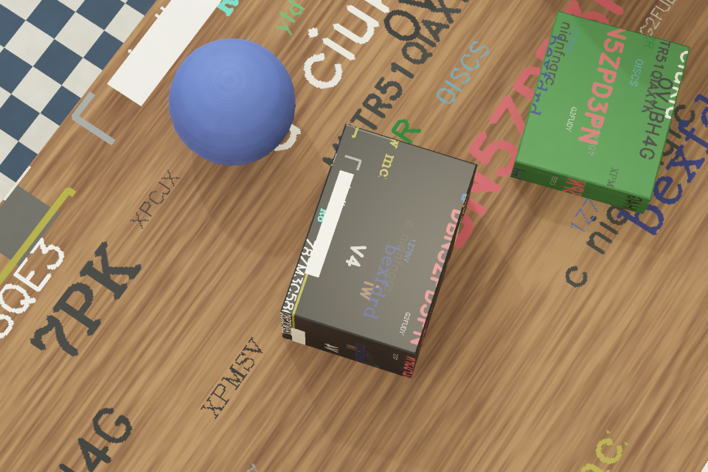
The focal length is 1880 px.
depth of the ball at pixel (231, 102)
95.8 cm.
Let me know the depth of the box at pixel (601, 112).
100.0 cm.
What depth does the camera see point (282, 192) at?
101.3 cm.
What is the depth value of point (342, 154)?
95.9 cm.
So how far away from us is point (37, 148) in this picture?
166.1 cm.
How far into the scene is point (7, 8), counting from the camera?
169.8 cm.
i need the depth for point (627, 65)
100.8 cm.
